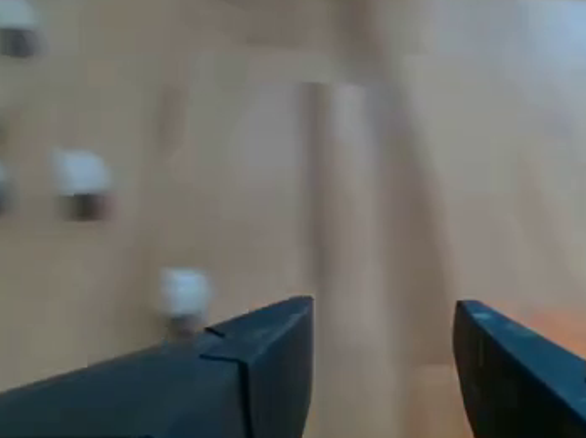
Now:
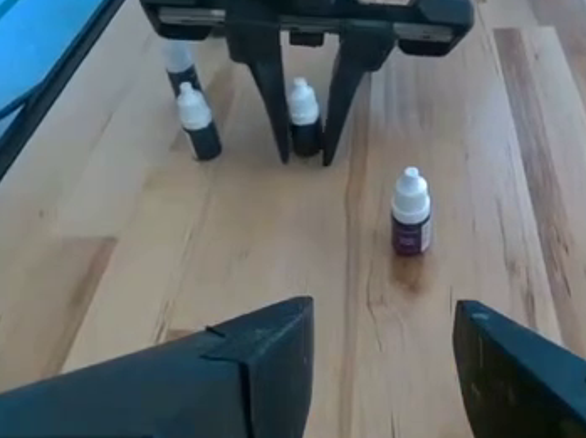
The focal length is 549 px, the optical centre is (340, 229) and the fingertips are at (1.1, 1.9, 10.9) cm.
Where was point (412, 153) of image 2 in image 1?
[197, 220]
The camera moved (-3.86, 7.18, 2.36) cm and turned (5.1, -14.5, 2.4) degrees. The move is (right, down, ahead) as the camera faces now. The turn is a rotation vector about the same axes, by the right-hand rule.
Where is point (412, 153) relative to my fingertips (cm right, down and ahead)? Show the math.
Match in image 1: (197, 220)
Lens distortion: small
With the camera's turn undone = (197, 220) rotated by (-5.1, 14.5, -2.4) degrees = (340, 272)
Disparity in y = 272 - 153 = 119 px
Pixels from centre = 272 - 229 = 43 px
Depth = (focal length * move down - pixels from centre * move ahead) / disparity = (549 * 7.18 - 43 * 2.36) / 119 = (3941.82 - 101.48) / 119 = 3840.34 / 119 = 32.3 cm
Right of the camera = (x - centre x) * depth / focal length = (412 - 340) * 32.3 / 549 = 4.2 cm
Down from the camera = (y - centre y) * depth / focal length = (153 - 229) * 32.3 / 549 = -4.5 cm
Offset = (right, down, depth) - fingertips = (4.2, -4.5, 32.3) - (1.1, 1.9, 10.9) = (3.1, -6.4, 21.4) cm
Between the fingers? no
